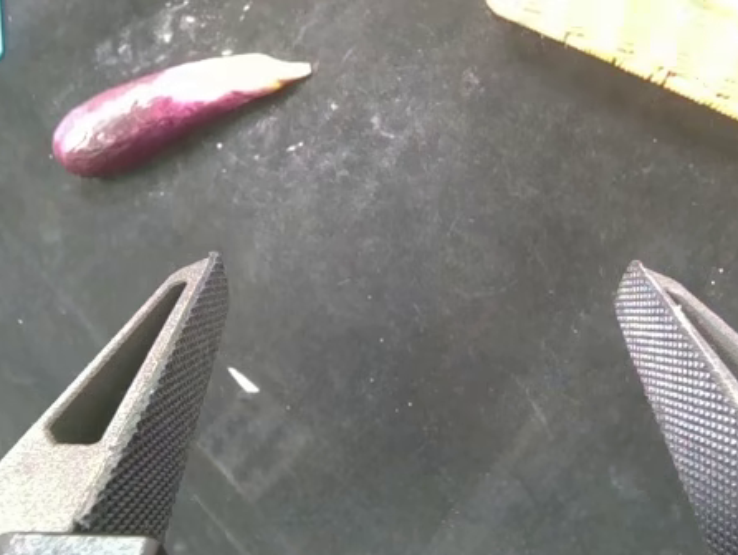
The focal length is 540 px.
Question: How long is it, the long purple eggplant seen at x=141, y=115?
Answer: I'd guess 15.0 cm.

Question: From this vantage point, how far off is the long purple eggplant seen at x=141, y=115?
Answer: I'd estimate 33.5 cm.

